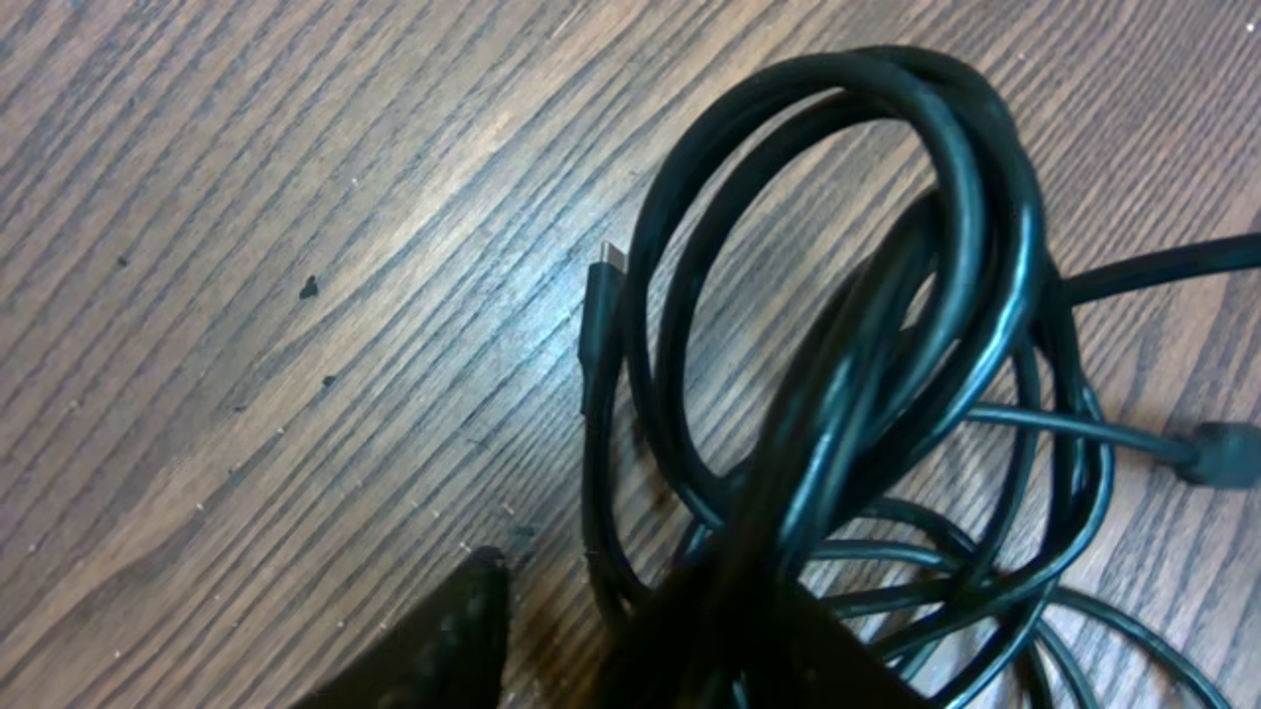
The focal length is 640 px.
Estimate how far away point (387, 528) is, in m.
0.145
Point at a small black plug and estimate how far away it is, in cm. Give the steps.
Location: (1228, 442)
Endpoints: (1218, 422), (1218, 487)
Size in pixels = 487 − 422 = 65 px
Actual size ≈ 1.5 cm
Depth = focal length × actual size ÷ size in pixels = 640 × 1.5 ÷ 65 = 14.8 cm
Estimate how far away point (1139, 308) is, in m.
0.157
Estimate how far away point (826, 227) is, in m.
0.158
